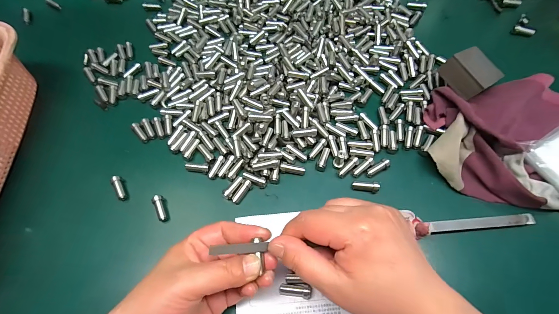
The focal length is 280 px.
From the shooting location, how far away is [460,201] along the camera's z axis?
29.1 centimetres

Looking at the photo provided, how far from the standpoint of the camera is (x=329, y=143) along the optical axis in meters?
0.314

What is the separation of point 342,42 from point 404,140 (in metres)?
0.164

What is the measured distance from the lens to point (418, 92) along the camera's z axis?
342mm

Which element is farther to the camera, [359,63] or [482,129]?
[359,63]

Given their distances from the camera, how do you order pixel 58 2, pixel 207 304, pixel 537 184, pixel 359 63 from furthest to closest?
1. pixel 58 2
2. pixel 359 63
3. pixel 537 184
4. pixel 207 304

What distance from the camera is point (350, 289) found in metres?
0.174

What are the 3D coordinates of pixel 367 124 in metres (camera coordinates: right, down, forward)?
(0.103, -0.038, 0.324)

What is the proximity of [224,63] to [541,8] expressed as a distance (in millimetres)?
505

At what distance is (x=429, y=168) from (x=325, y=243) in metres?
0.181

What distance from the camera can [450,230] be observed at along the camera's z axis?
272 mm

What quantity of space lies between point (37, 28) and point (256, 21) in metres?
0.345

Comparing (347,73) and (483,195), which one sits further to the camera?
(347,73)

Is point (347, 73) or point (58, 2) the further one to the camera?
point (58, 2)

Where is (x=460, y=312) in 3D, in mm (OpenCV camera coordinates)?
(118, 101, 180)

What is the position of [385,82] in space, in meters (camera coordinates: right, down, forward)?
(0.137, -0.096, 0.358)

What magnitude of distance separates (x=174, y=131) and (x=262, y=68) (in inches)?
5.55

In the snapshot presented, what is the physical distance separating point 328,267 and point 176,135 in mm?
229

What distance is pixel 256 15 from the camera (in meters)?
0.411

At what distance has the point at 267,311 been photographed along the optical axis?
24.4cm

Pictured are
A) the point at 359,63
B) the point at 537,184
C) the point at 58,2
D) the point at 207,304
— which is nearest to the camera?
the point at 207,304

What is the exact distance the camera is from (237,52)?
37.0cm

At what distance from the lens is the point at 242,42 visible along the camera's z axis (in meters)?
0.389
